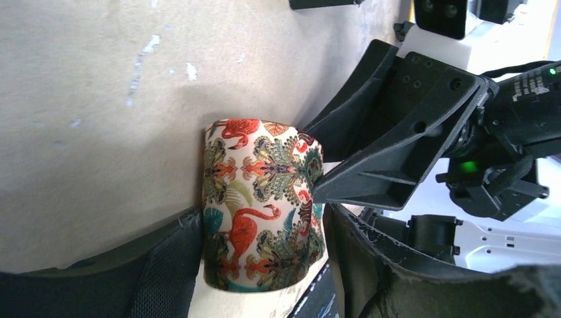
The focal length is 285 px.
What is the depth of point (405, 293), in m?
0.067
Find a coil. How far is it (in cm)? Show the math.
Location: (262, 202)
Endpoints: (260, 120), (265, 290)
Span in pixels = sqrt((265 - 260)^2 + (290 - 120)^2) = 170 px
True span ≈ 7.7 cm
Distance = focal length * true span / span in pixels = 285 * 7.7 / 170 = 12.9 cm
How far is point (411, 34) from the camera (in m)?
0.218
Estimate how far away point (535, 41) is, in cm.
50.6
